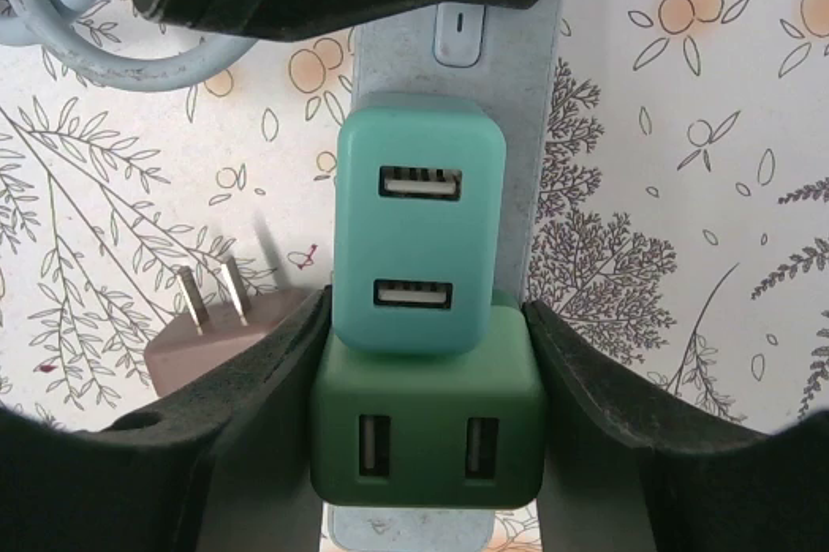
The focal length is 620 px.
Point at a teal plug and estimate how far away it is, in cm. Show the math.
Position in the image: (421, 157)
Opposite edges: (337, 220), (497, 229)
Apparent size = sqrt((497 - 337)^2 + (229 - 220)^2) = 160 px
Physical size ≈ 2.5 cm
Depth = focal length * physical size / apparent size = 620 * 2.5 / 160 = 9.7 cm
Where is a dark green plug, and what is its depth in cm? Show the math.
Position in the image: (413, 431)
Opposite edges: (312, 401), (545, 401)
Apparent size = 545 - 312 = 233 px
Physical size ≈ 3.8 cm
Depth = focal length * physical size / apparent size = 620 * 3.8 / 233 = 10.1 cm
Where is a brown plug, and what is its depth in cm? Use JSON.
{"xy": [203, 339], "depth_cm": 16.3}
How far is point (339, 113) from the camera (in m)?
0.168
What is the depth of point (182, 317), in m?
0.177
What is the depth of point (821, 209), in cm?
17.0
